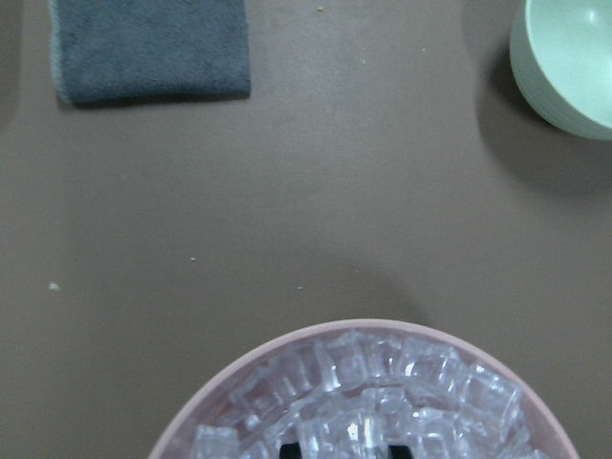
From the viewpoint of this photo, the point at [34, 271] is 270 mm away.
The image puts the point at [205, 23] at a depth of 295 mm.
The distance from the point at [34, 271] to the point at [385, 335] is 215 mm.
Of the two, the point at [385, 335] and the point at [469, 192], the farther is the point at [469, 192].
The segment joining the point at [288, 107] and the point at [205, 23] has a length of 78 mm.
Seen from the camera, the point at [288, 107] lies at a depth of 304 mm.
